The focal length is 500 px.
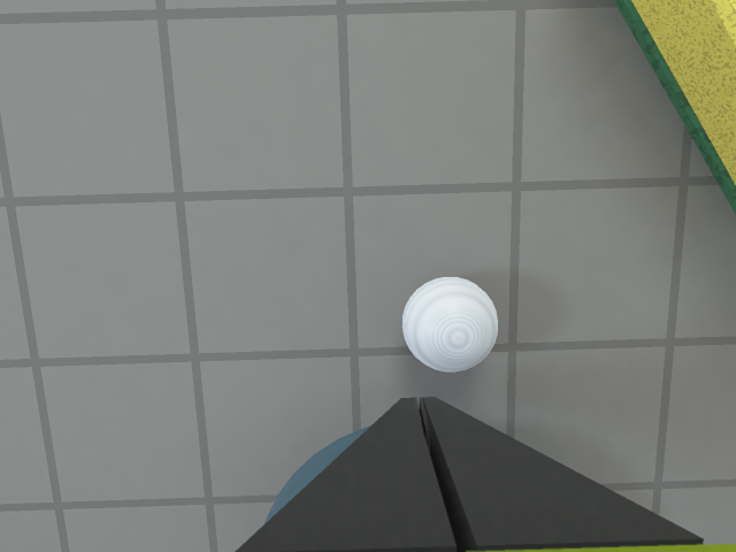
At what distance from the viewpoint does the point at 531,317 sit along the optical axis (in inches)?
6.29

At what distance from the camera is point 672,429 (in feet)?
0.550

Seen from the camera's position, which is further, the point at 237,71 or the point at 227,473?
the point at 227,473

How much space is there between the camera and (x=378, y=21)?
5.64 inches

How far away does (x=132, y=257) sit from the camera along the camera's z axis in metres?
0.155

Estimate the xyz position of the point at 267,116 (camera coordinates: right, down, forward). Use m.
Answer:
(-0.030, -0.047, 0.148)

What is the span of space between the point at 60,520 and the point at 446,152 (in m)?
0.177

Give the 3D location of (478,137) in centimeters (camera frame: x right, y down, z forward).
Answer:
(3.3, -4.1, 14.9)

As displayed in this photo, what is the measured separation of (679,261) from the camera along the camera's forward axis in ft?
0.515

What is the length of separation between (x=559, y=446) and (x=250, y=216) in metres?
0.126

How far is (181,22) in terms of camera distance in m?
0.143

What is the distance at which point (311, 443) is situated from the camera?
16.7 centimetres

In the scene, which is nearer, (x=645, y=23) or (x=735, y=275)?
(x=645, y=23)

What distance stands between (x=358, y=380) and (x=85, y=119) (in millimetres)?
114

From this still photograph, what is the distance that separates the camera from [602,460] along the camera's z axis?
0.169 m

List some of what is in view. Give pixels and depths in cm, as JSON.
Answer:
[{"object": "ball", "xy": [450, 324], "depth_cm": 13.2}]

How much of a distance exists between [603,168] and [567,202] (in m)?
0.014

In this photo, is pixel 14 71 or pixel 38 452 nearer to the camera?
pixel 14 71
